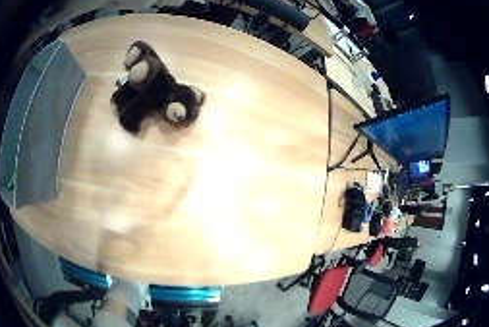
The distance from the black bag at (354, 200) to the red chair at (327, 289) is 912 mm.
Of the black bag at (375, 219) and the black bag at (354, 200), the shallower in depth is the black bag at (354, 200).
